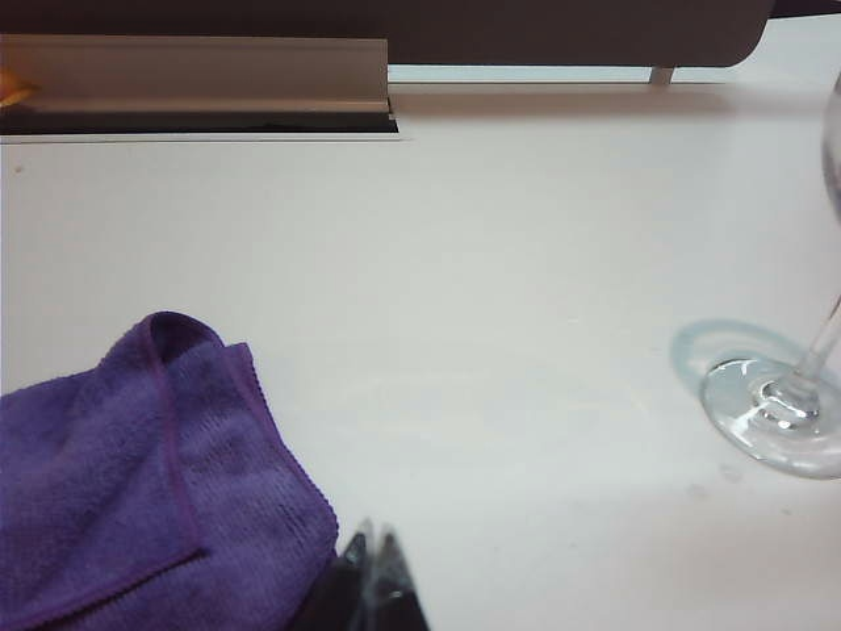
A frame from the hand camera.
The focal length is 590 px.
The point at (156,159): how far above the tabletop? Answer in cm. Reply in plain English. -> Its height is 0.0 cm.
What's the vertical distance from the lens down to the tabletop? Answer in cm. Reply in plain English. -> The camera is at 20.3 cm.
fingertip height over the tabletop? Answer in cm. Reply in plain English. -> The drop is 11.4 cm.
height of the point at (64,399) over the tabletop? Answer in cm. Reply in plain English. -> It's 1.5 cm up.
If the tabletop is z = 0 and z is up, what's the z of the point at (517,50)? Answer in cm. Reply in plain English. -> It's 3.7 cm up.
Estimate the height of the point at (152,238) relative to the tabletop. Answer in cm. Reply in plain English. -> Its height is 0.0 cm.
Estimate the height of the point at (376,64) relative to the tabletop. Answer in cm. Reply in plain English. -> Its height is 3.2 cm.
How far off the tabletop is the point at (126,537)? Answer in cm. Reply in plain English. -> It's 1.8 cm up.
